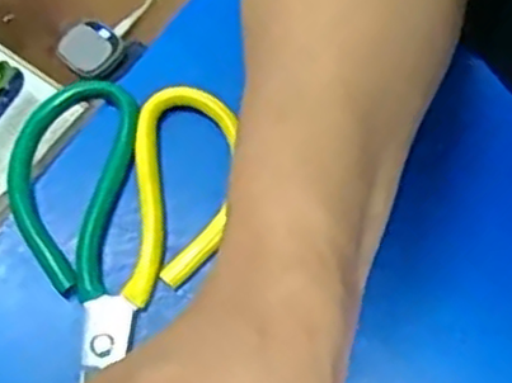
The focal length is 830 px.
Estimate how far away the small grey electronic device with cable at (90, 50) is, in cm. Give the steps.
Edges: (56, 51), (124, 51)
Real size ≈ 6.9 cm
Size in pixels = 124 − 56 = 68 px
Depth = focal length × real size / size in pixels = 830 × 6.9 / 68 = 84.2 cm
